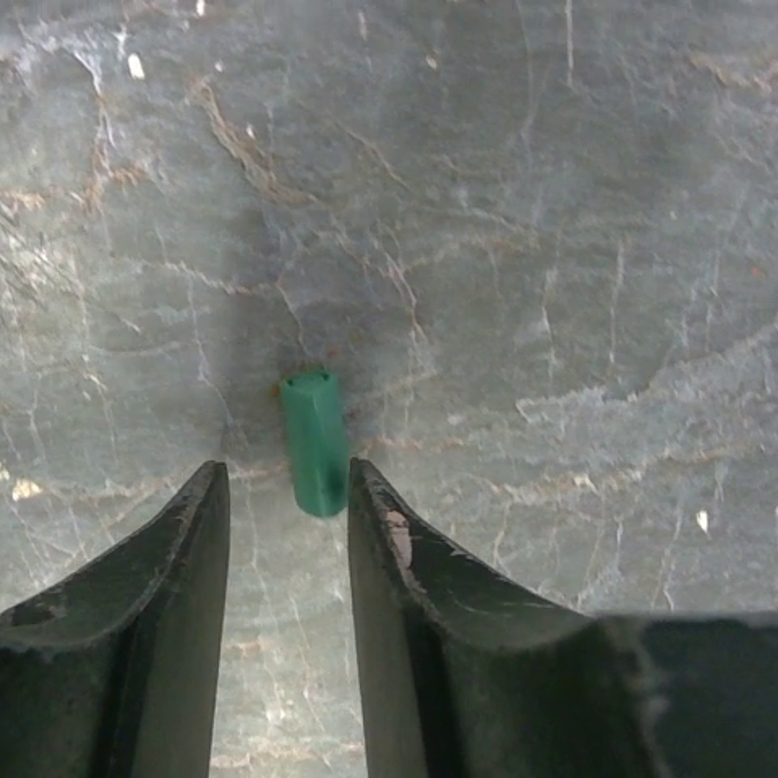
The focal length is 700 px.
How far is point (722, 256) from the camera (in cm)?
14.8
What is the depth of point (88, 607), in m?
0.077
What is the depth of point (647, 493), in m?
0.168
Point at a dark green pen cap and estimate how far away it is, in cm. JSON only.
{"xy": [312, 397], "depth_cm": 14.4}
